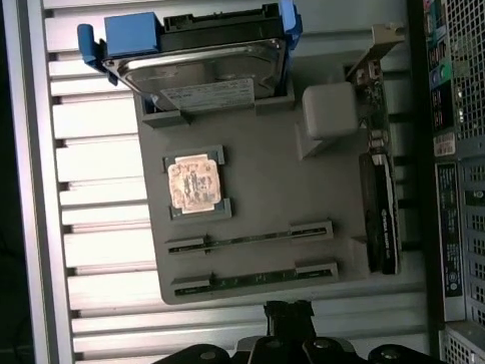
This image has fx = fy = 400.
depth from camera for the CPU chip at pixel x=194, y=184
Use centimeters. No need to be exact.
From the viewpoint of this photo, the CPU chip at pixel x=194, y=184 is 35 cm away.
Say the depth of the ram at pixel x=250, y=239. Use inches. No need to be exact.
The ram at pixel x=250, y=239 appears at a camera distance of 14 in.
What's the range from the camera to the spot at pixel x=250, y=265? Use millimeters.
Relative to the camera, the spot at pixel x=250, y=265 sits at a depth of 354 mm.
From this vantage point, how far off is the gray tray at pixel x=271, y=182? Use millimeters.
In this image, the depth of the gray tray at pixel x=271, y=182 is roughly 355 mm.
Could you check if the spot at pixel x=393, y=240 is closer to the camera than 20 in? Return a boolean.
True
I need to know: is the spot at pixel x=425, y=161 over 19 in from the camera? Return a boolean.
False
